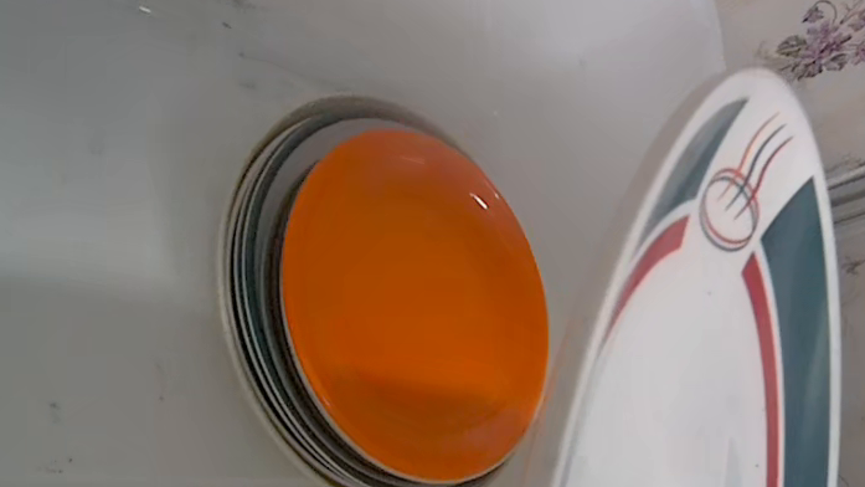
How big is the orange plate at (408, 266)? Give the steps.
True span: about 15.3 cm
Edges: (353, 136), (474, 476)
Span in pixels = sqrt((474 - 353)^2 + (476 - 136)^2) = 361 px
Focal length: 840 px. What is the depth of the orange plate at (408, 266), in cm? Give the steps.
Distance from the camera = focal length * true span / span in pixels = 840 * 15.3 / 361 = 35.6 cm
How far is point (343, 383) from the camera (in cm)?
34.2
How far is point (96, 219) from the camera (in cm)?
33.8
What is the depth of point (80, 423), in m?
0.319
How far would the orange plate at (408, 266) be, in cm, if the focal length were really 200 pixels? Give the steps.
Distance from the camera = focal length * true span / span in pixels = 200 * 15.3 / 361 = 8.5 cm
